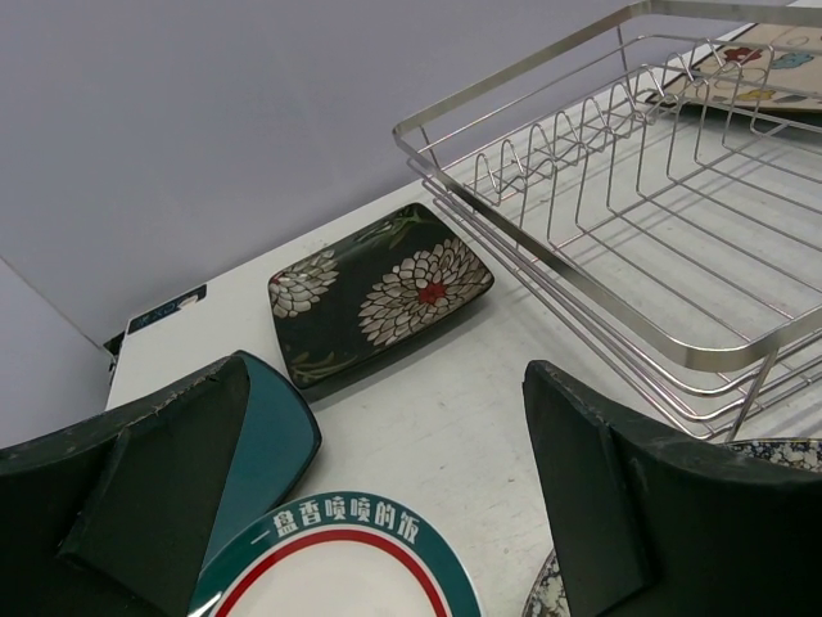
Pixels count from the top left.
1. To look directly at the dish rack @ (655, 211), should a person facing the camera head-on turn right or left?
left
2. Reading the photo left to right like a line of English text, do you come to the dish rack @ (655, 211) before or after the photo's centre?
after
